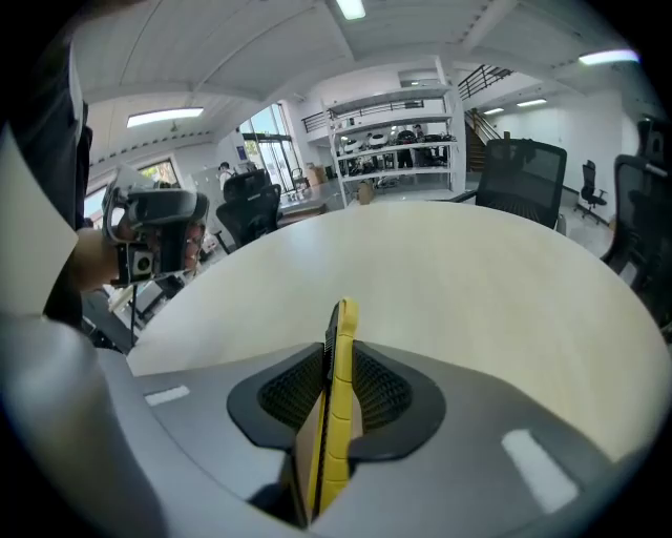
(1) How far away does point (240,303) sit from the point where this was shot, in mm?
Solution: 235 mm
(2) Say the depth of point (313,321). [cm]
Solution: 17.6 cm
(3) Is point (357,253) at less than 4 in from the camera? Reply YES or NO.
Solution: NO
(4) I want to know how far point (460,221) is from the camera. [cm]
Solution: 28.2 cm
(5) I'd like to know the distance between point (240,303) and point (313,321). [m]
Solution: 0.146 m
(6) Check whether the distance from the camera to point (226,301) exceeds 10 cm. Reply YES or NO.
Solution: YES
